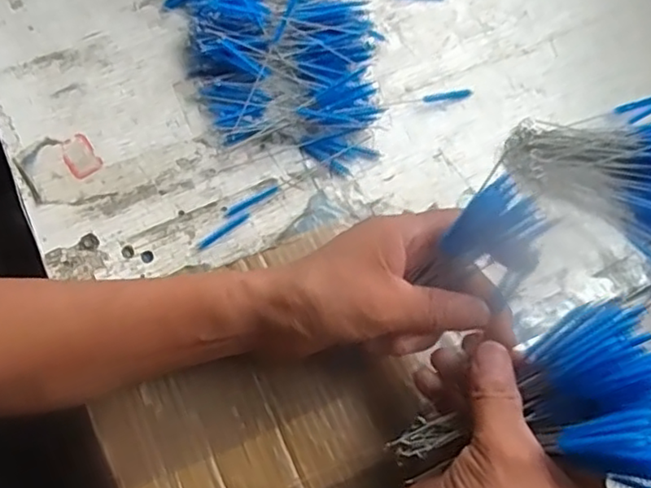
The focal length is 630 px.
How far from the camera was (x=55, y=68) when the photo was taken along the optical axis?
1.579ft

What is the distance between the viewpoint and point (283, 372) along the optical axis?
41.9 centimetres

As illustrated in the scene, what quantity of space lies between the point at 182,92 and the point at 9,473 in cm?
35.5

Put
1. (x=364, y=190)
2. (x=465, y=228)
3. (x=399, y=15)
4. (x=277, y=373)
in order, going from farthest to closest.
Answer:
(x=399, y=15)
(x=364, y=190)
(x=277, y=373)
(x=465, y=228)

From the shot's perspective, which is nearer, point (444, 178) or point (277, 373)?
point (277, 373)

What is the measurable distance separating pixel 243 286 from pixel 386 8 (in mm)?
311

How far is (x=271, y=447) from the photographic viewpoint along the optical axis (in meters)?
0.398

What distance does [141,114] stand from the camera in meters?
0.477

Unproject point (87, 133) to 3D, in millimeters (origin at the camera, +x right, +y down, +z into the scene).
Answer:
(-185, -86, 465)

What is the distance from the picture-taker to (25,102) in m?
0.467

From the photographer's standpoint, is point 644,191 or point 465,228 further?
point 644,191

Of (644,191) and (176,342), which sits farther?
(644,191)

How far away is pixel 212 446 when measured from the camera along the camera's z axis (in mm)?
393

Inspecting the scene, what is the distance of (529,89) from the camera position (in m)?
0.543

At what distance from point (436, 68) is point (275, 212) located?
189mm

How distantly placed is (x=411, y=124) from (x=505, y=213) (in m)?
0.164

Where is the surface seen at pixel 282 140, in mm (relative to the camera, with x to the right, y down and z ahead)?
(-34, -80, 484)

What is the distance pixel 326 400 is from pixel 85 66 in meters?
0.323

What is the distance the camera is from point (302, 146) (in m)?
0.484

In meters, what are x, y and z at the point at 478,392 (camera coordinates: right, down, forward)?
(0.078, 0.078, 0.348)

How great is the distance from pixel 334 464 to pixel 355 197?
7.51 inches

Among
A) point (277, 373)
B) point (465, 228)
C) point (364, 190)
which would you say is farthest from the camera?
point (364, 190)

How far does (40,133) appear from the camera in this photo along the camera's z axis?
45.8 cm
